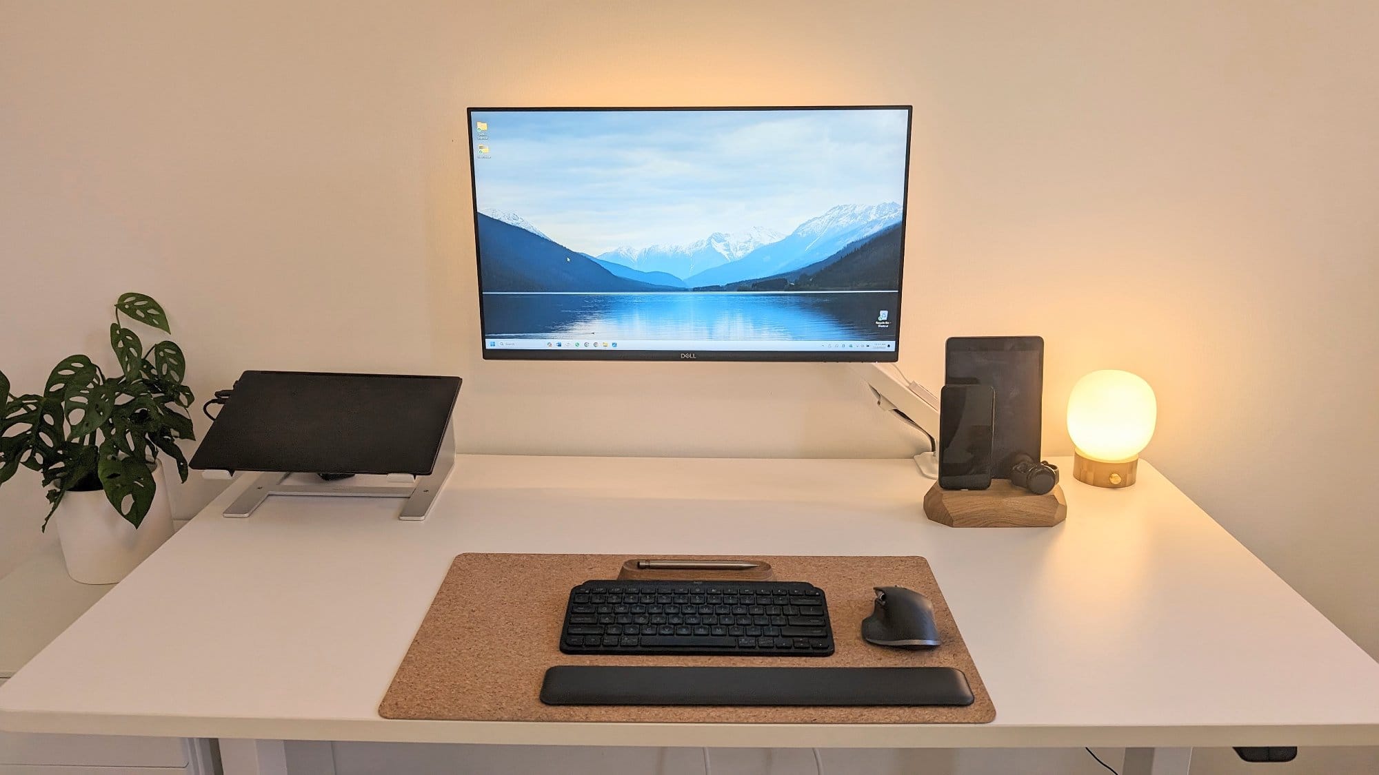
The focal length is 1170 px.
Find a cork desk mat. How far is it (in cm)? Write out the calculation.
Location: (527, 621)
Opposite edges: (407, 649), (965, 645)
Size in pixels = √((965 - 407)² + (649 - 645)²) = 558 px
Real size ≈ 60.4 cm
Depth = focal length × real size / size in pixels = 1170 × 60.4 / 558 = 126.6 cm
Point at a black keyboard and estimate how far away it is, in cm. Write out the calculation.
Location: (695, 619)
Opposite edges: (565, 616), (827, 619)
Size in pixels = √((827 - 565)² + (619 - 616)²) = 262 px
Real size ≈ 28.6 cm
Depth = focal length × real size / size in pixels = 1170 × 28.6 / 262 = 127.7 cm
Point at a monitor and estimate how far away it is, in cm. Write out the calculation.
Location: (688, 233)
Opposite edges: (477, 233), (903, 233)
Size in pixels = 903 - 477 = 426 px
Real size ≈ 56.8 cm
Depth = focal length × real size / size in pixels = 1170 × 56.8 / 426 = 156.0 cm
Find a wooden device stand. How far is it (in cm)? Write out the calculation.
Location: (994, 506)
Opposite edges: (924, 505), (1066, 508)
Size in pixels = √((1066 - 924)² + (508 - 505)²) = 142 px
Real size ≈ 18.4 cm
Depth = focal length × real size / size in pixels = 1170 × 18.4 / 142 = 151.6 cm
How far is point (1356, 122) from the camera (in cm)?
164.4
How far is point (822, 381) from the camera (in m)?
1.77
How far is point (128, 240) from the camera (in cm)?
173.0
